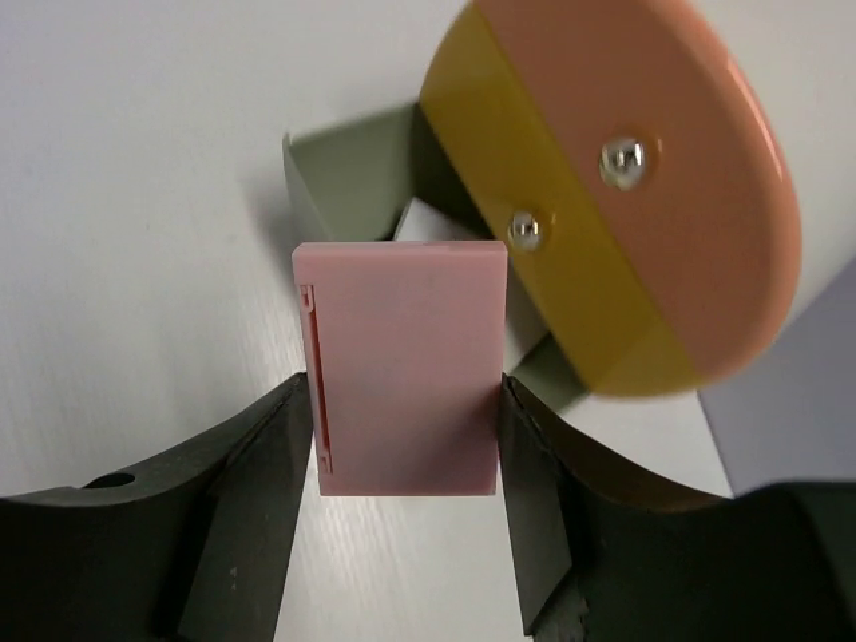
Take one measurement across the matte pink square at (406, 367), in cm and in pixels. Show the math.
Real size ≈ 5.2 cm
Endpoints: (308, 369), (502, 367)
Size in pixels = sqrt((502 - 308)^2 + (369 - 367)^2) = 194 px
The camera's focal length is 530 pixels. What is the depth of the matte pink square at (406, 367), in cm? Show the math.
Depth = focal length * real size / size in pixels = 530 * 5.2 / 194 = 14.2 cm
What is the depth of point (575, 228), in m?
0.262
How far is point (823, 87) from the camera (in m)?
0.204
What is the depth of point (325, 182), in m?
0.321
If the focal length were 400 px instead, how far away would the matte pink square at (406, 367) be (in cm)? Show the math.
Depth = focal length * real size / size in pixels = 400 * 5.2 / 194 = 10.7 cm
